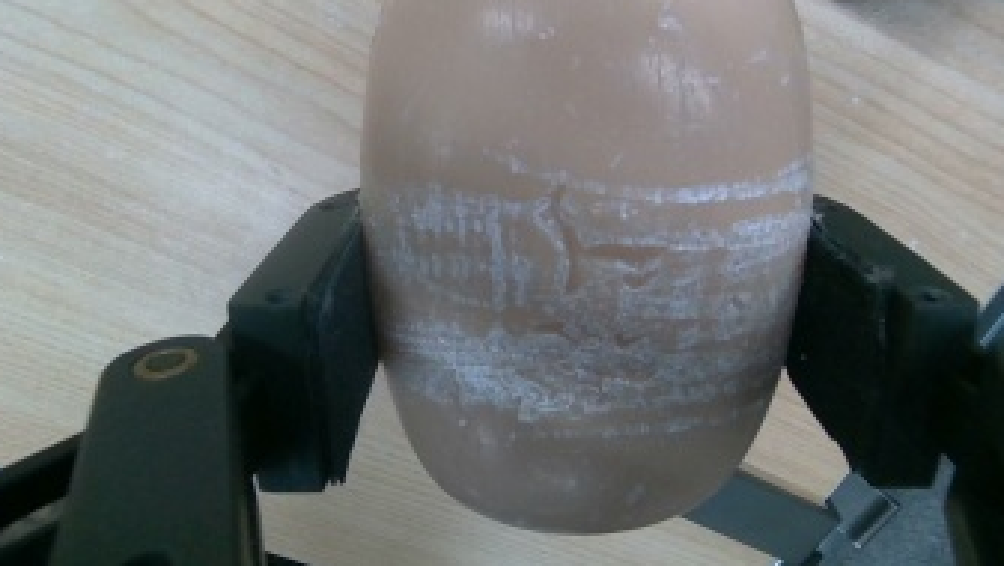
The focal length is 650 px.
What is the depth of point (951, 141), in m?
0.147
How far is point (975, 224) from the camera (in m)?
0.155
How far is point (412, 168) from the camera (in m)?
0.072
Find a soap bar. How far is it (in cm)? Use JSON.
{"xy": [585, 215], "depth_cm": 6.9}
